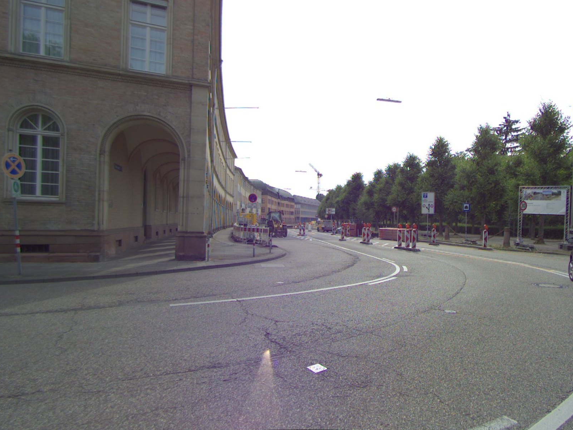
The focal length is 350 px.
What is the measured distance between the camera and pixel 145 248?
15.3 metres

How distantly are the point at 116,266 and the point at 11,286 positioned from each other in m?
2.68

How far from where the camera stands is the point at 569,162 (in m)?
24.1

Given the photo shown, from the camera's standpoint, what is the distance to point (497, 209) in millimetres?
48837

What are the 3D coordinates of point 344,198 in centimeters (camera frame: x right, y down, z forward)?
(1244, -332, 7451)

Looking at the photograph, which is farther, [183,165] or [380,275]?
[183,165]

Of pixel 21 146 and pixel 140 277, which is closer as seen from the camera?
pixel 140 277

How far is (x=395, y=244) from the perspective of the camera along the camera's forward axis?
22238mm

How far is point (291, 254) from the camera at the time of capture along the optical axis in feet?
51.6

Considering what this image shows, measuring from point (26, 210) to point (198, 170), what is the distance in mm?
5199

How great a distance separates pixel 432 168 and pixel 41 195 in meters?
37.8

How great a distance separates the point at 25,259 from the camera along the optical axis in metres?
11.1

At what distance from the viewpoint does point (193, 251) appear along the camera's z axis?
1241 centimetres

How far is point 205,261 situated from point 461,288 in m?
7.63

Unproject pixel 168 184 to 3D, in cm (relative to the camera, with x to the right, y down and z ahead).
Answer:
(-954, -240, 2953)

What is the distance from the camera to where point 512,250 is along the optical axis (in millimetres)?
18712

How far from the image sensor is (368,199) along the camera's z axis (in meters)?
59.8

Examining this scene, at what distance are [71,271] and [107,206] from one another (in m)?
4.11

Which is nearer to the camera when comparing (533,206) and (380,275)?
(380,275)

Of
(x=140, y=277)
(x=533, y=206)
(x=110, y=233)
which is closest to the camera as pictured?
(x=140, y=277)

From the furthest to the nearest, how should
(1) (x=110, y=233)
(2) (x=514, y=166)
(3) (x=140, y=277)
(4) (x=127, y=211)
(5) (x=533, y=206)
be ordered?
(2) (x=514, y=166), (5) (x=533, y=206), (4) (x=127, y=211), (1) (x=110, y=233), (3) (x=140, y=277)

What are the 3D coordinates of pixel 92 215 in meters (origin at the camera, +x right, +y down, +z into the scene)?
(-6.20, 0.02, 11.75)

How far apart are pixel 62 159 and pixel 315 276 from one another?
342 inches
